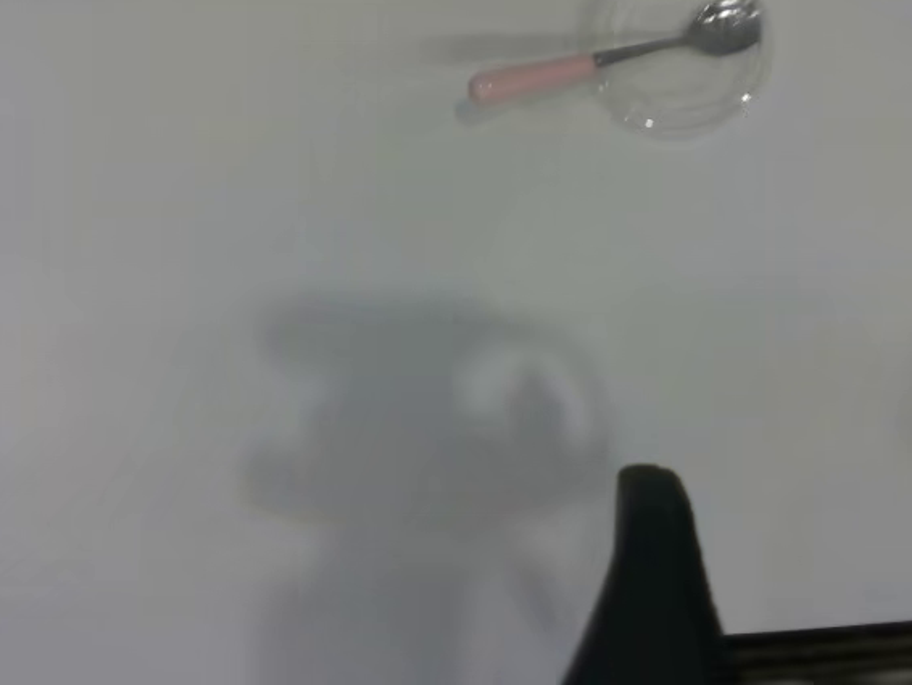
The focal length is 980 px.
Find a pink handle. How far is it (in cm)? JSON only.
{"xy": [492, 87], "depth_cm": 44.1}
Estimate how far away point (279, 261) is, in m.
0.45
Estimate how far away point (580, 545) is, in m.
0.46
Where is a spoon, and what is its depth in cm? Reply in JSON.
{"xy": [724, 28], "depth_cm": 47.3}
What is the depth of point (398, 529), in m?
0.45
